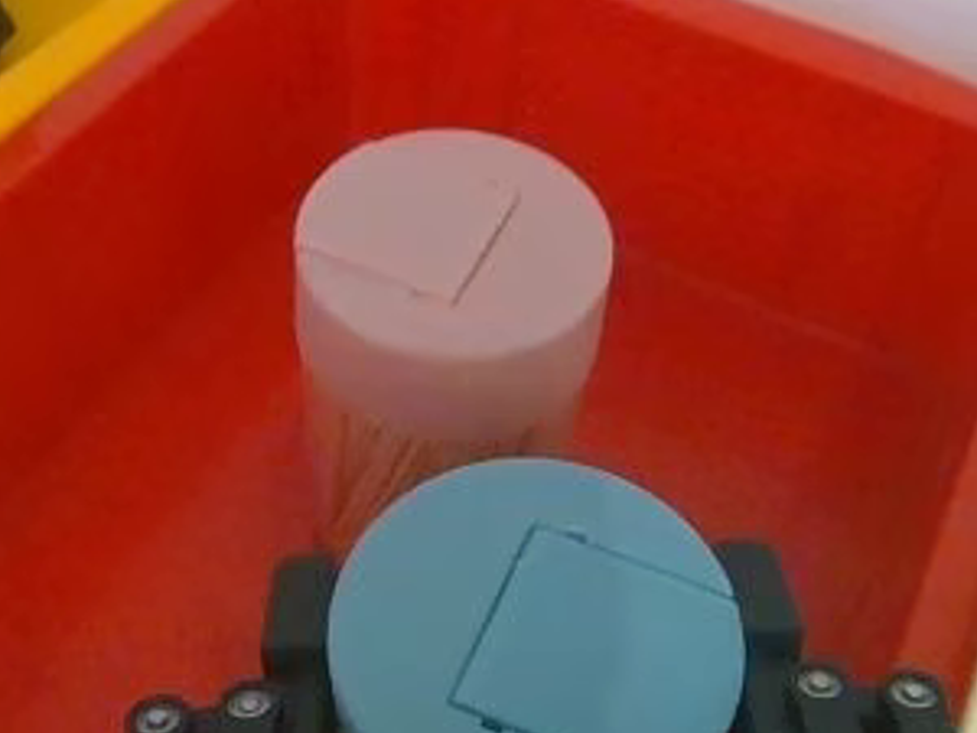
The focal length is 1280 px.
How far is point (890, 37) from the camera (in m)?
0.316
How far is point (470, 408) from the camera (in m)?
0.191
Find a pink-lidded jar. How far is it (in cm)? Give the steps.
Pixel: (451, 245)
Endpoints: (301, 342), (597, 342)
Size in the image = 597 − 301 = 296 px
Real size ≈ 4.5 cm
Distance from the camera = focal length × real size / size in the image = 1280 × 4.5 / 296 = 19.5 cm
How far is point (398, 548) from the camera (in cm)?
16.0
